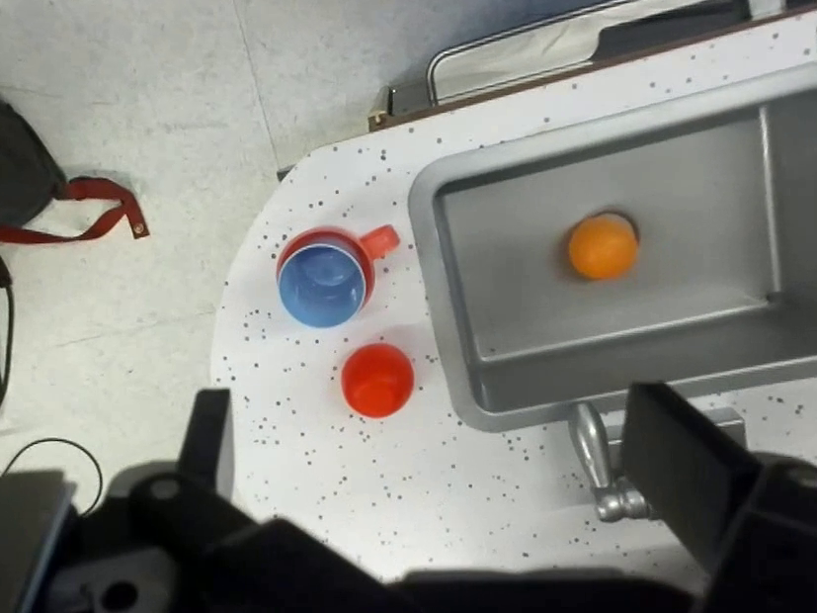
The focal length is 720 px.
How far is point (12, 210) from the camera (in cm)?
95.0
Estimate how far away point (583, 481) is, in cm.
48.2
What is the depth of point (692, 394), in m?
0.450
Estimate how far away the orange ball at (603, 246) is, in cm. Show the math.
Physical span ≈ 4.5 cm
Edges: (603, 213), (603, 280)
Span in the image = 280 − 213 = 67 px
Depth = focal length × physical span / span in the image = 720 × 4.5 / 67 = 48.4 cm
